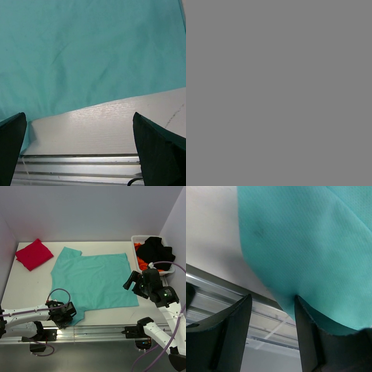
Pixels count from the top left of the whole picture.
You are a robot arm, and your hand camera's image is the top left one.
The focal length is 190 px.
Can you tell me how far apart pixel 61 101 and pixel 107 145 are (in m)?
0.133

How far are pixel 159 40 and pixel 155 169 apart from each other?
246mm

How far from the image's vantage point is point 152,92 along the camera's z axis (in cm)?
32.2

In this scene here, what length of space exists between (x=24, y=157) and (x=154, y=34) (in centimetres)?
42.0

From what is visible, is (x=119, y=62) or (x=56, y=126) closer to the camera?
(x=119, y=62)

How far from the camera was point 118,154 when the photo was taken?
14.71 inches

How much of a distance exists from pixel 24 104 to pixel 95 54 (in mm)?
216

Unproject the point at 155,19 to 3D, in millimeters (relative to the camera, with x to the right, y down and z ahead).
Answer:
(98, -115, 297)

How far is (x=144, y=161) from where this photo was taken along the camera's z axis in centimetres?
12.3

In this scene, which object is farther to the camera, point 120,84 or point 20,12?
point 20,12

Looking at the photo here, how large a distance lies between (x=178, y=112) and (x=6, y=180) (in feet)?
0.922

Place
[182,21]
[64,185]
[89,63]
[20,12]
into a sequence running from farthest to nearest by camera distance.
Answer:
[64,185]
[20,12]
[89,63]
[182,21]

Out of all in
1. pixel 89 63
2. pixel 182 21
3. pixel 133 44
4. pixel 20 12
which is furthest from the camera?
pixel 20 12

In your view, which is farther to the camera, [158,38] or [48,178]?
[48,178]

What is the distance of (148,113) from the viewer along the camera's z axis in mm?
333

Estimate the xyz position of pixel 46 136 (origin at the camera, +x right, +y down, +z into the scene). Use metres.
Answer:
(-0.109, 0.102, 0.436)

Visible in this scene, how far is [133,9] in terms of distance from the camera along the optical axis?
12.04 inches

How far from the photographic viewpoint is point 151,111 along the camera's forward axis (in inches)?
13.00

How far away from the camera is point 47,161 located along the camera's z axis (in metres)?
0.452

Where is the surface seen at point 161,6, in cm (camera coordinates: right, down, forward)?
(10.5, -13.2, 29.0)

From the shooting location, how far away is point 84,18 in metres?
0.340

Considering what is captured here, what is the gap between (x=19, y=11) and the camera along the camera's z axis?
39.1 cm
